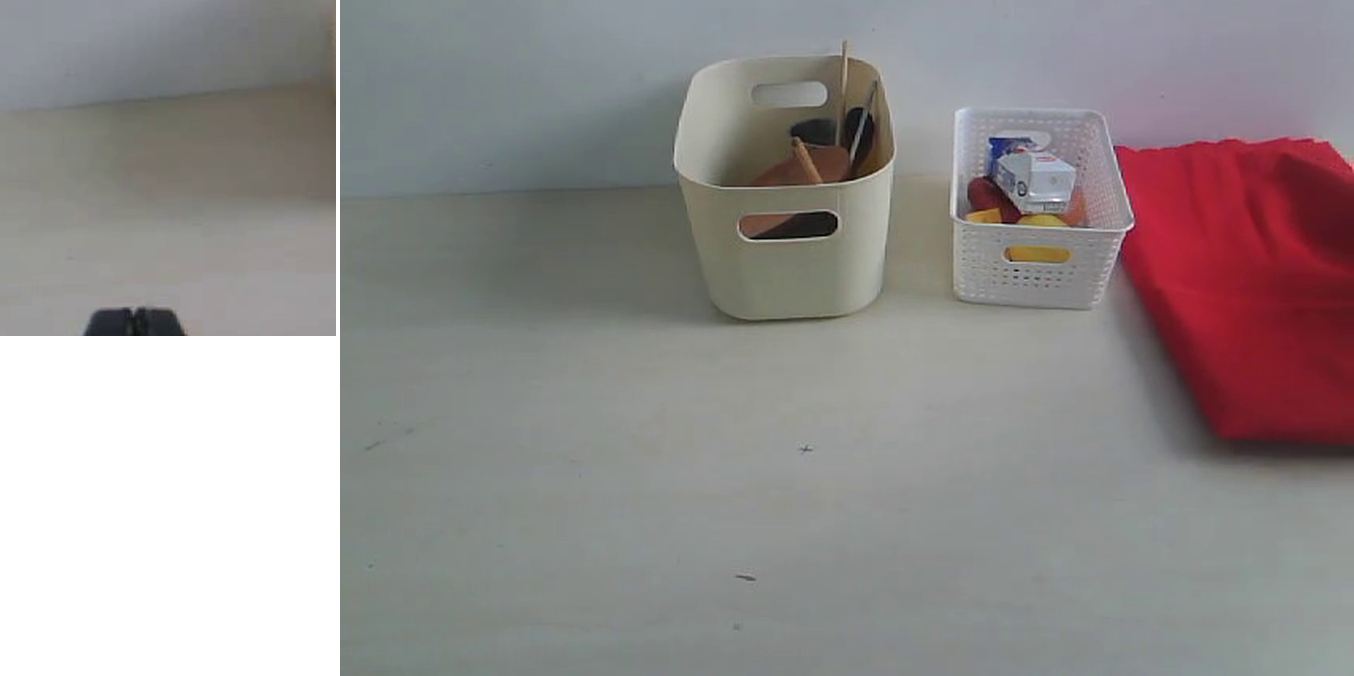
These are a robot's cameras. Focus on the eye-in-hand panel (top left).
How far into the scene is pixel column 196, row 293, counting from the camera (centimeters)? 43.9
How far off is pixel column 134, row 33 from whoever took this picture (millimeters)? 669
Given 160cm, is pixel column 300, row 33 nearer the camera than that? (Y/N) Y.
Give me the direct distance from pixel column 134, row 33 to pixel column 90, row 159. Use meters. 0.141
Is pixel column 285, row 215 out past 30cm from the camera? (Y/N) Y.
